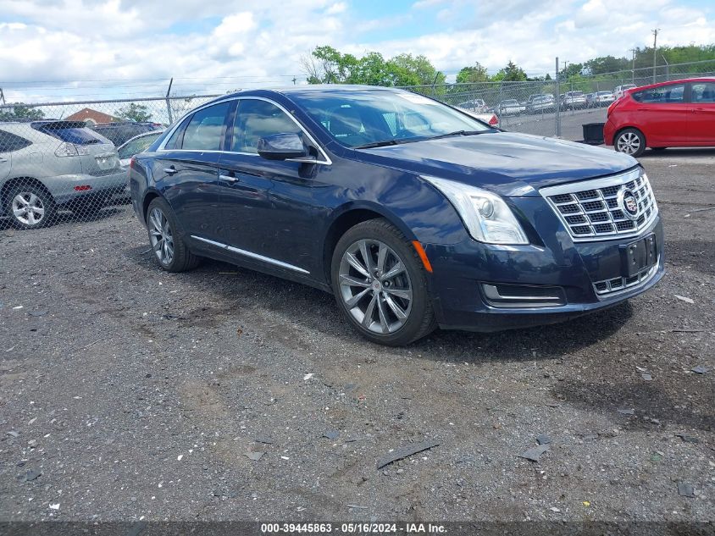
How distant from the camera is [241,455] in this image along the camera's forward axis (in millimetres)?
3350

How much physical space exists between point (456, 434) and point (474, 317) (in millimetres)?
876

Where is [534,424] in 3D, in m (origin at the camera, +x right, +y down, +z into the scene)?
(0.88, 0.78, 3.45)

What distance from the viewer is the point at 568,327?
4.67 meters

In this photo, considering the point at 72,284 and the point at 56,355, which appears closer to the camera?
the point at 56,355

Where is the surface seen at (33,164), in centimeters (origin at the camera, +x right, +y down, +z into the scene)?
(-488, -156, 1046)

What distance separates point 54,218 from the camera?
437 inches

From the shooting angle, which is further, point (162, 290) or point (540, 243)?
point (162, 290)

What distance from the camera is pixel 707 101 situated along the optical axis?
522 inches

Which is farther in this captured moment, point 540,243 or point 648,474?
point 540,243

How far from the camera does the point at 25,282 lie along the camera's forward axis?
712 cm

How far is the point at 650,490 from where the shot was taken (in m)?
2.84

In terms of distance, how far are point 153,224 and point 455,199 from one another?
4.00m

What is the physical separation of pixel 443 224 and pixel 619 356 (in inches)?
52.5

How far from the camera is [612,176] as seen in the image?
4241 mm

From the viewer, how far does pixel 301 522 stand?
111 inches

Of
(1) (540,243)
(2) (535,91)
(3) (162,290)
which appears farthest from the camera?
(2) (535,91)

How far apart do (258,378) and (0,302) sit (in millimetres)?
3478

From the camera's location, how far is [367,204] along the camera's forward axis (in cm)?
439

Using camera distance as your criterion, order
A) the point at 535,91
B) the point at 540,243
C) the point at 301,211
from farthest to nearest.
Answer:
1. the point at 535,91
2. the point at 301,211
3. the point at 540,243

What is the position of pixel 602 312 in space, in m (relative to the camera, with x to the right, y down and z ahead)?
(1.73, 0.32, 4.89)

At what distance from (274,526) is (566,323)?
269 centimetres

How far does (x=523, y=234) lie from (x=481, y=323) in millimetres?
577
